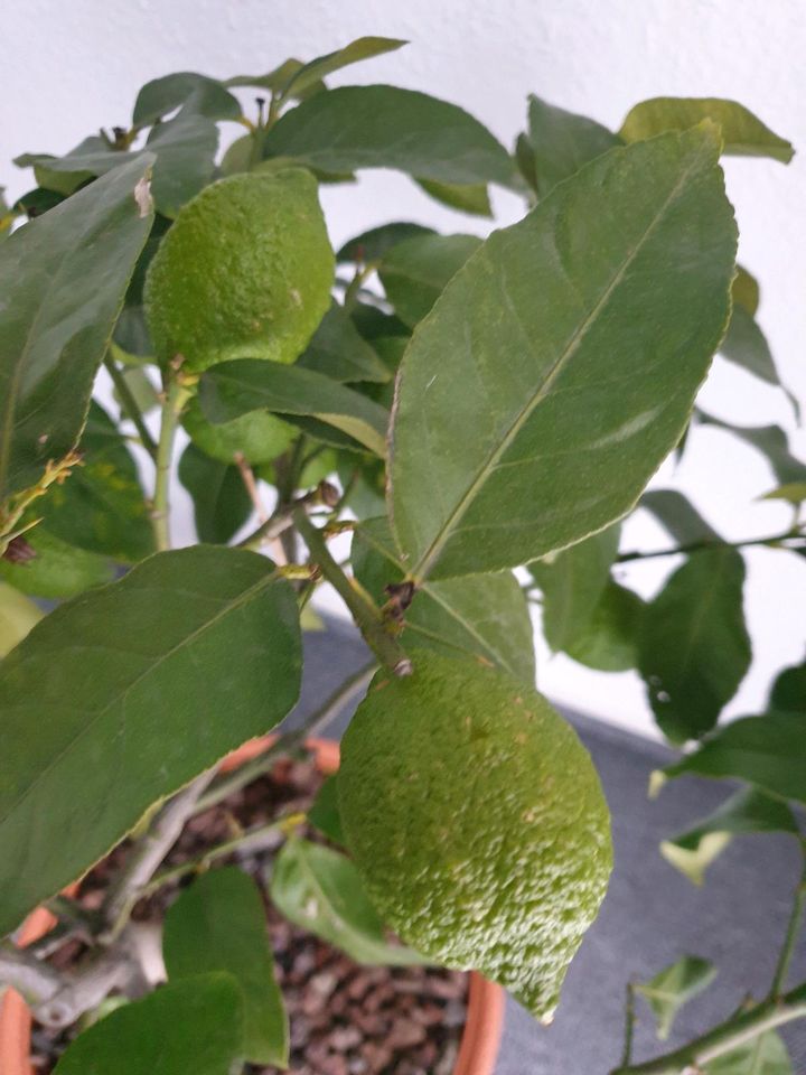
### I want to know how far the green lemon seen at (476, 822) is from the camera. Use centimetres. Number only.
24.2

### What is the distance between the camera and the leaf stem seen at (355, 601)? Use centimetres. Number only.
28.2

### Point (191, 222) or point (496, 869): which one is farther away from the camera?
point (191, 222)

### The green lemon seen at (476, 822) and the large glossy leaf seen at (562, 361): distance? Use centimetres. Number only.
10.2

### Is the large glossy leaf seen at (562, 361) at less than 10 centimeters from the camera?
No

